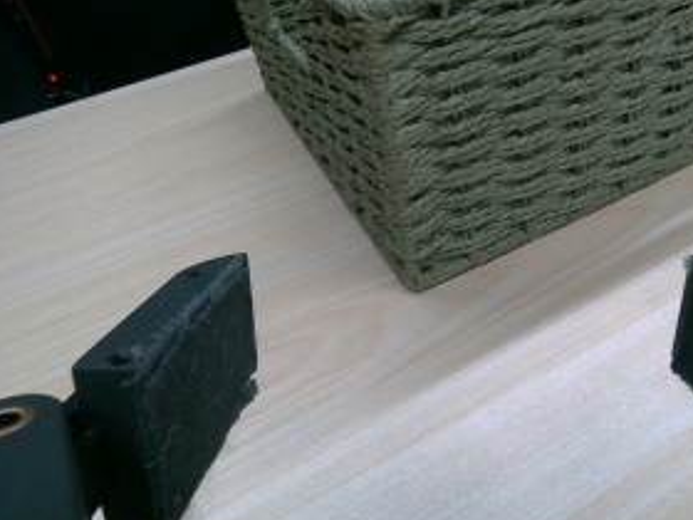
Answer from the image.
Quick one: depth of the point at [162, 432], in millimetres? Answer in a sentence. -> The point at [162, 432] has a depth from the camera of 74 mm.
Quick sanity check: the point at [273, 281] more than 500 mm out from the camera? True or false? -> False.
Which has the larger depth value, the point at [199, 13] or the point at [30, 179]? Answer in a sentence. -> Comparing the point at [199, 13] with the point at [30, 179], the object at greater depth is the point at [199, 13].
